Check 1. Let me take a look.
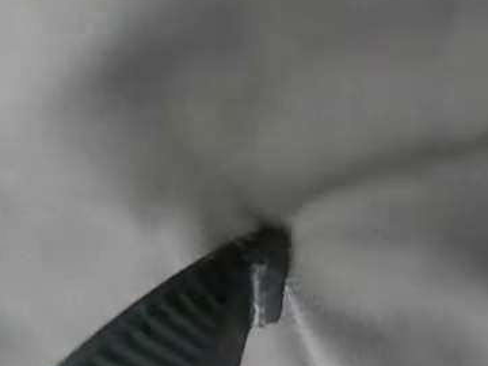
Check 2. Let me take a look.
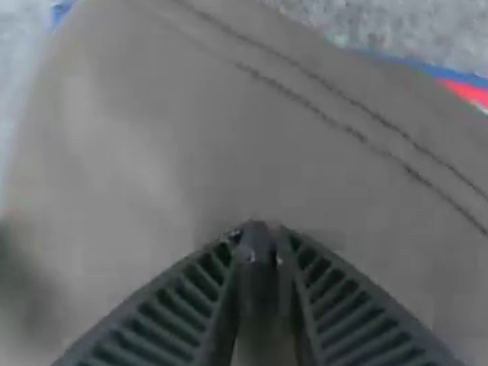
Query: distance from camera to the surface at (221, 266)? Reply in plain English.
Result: From the lens, the surface at (221, 266) is about 4.8 in away.
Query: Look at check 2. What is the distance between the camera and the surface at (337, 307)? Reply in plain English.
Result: The distance from the camera to the surface at (337, 307) is 4.2 in.
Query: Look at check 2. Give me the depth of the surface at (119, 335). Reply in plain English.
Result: The camera depth at the surface at (119, 335) is 3.9 in.
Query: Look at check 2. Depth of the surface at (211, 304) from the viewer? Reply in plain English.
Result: From the lens, the surface at (211, 304) is about 4.3 in away.
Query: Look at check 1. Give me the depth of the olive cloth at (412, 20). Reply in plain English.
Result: The range from the camera to the olive cloth at (412, 20) is 3.7 in.
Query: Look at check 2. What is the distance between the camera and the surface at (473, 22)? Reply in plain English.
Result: By my estimate, the surface at (473, 22) is 8.2 in from the camera.
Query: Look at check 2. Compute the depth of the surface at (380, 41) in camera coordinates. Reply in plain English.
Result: The camera sees the surface at (380, 41) at a depth of 8.2 in.
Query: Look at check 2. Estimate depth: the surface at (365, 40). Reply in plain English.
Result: The surface at (365, 40) lies at roughly 8.2 in from the camera.
